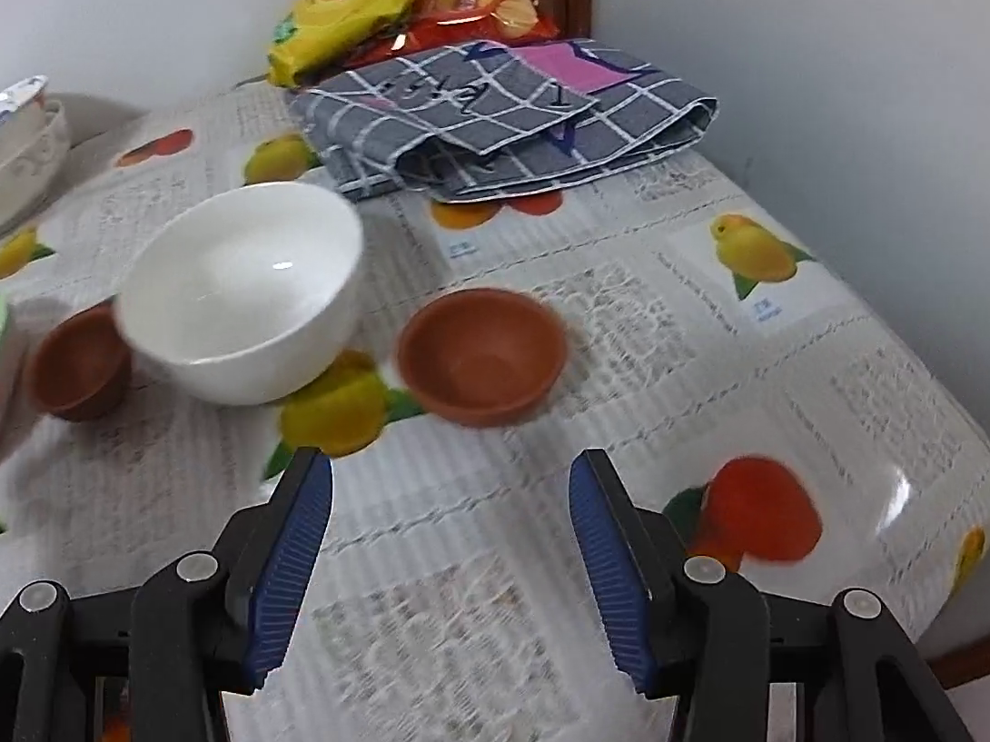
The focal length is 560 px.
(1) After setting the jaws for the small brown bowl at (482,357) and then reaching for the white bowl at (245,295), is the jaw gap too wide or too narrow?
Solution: too narrow
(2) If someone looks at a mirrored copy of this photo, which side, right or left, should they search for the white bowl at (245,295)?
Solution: right
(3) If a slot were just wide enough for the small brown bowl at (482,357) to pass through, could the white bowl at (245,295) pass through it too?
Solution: no
